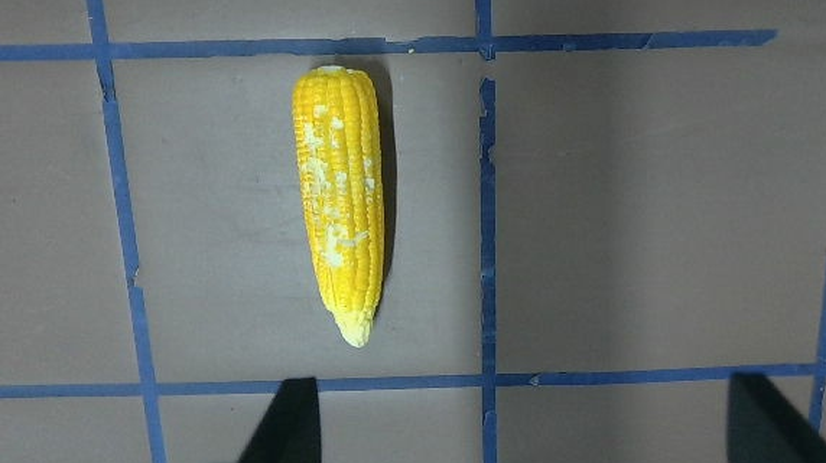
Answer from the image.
fingers to the bright yellow corn cob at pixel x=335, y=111 how far
[cm] Reply in plain English.

Distance from the claw tips to the bright yellow corn cob is estimated at 25.0 cm.

